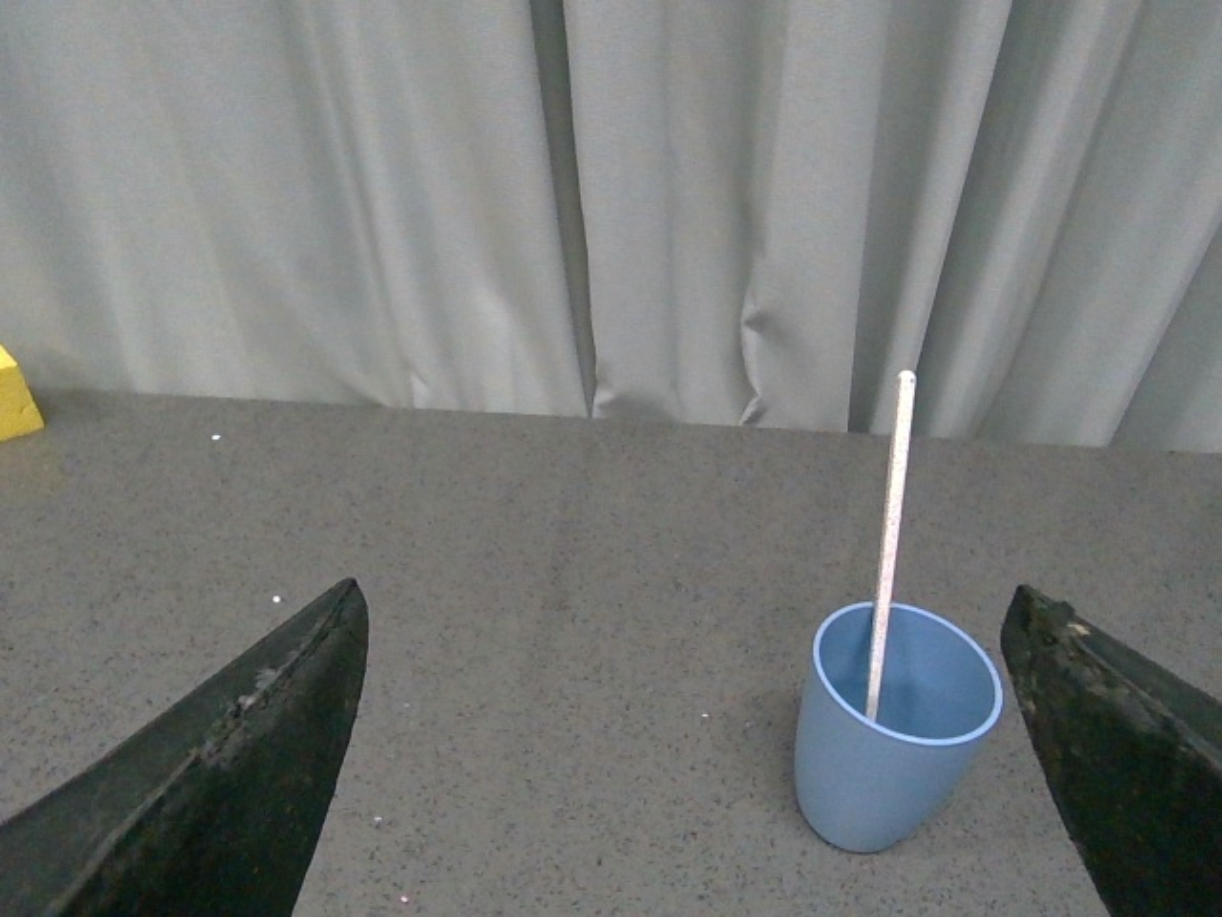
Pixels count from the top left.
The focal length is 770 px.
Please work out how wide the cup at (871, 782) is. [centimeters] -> About 7.2 cm.
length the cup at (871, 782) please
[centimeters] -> About 11.6 cm.
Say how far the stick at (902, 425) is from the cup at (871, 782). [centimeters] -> About 15.0 cm.
